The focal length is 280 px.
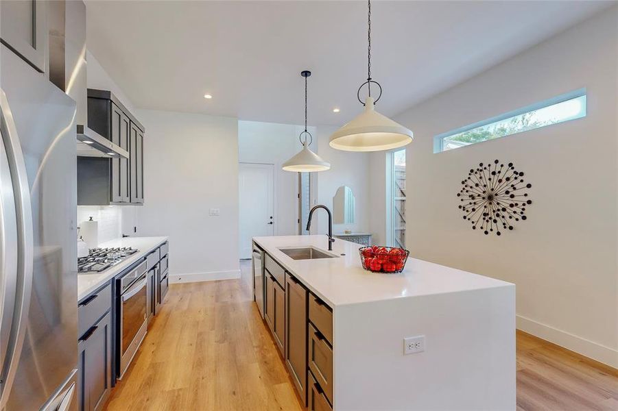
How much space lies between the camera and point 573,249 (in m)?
2.48

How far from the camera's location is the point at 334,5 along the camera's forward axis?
7.04 feet

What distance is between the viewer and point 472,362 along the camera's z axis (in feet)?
4.70

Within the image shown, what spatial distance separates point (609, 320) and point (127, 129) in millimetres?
4618

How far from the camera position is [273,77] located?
3307 millimetres

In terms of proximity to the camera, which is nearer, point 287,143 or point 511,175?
point 511,175

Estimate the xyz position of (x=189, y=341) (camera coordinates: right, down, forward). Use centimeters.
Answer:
(-111, 126, 263)

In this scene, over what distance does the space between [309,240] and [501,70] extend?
2814 mm

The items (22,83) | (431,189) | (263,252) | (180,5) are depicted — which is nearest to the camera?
(22,83)

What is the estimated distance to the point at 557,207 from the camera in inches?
102

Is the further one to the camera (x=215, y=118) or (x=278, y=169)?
(x=278, y=169)

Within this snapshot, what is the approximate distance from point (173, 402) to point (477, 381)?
5.92 feet

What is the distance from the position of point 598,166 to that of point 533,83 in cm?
101

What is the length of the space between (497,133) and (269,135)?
458 centimetres

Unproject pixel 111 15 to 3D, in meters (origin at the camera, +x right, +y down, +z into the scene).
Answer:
(-1.55, -1.50, 2.23)

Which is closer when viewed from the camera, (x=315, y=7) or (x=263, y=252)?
(x=315, y=7)

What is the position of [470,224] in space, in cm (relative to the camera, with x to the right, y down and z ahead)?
(197, 23, 347)

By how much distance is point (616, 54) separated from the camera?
86.7 inches

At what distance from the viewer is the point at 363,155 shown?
18.4 feet

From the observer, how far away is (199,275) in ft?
15.3

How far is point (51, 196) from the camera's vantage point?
921mm

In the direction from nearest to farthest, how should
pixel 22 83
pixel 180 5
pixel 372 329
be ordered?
pixel 22 83 → pixel 372 329 → pixel 180 5

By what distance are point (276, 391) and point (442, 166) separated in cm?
338
